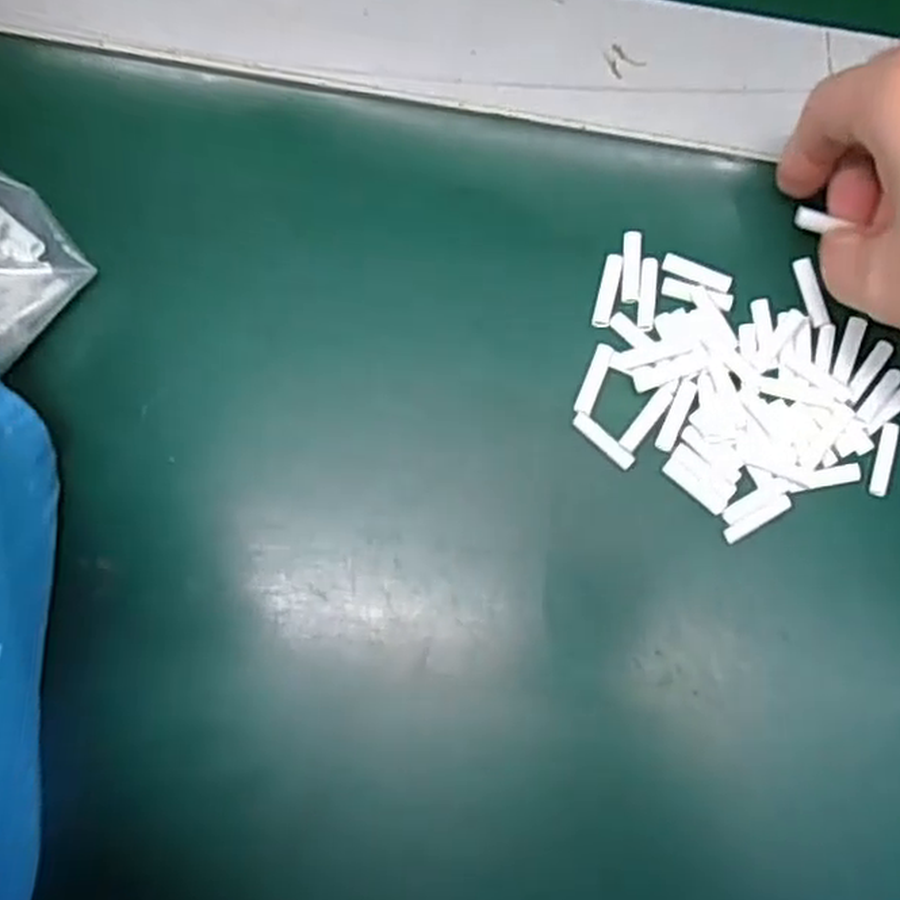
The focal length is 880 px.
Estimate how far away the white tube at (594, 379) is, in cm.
27.7
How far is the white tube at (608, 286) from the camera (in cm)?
28.1
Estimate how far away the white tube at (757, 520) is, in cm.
27.6
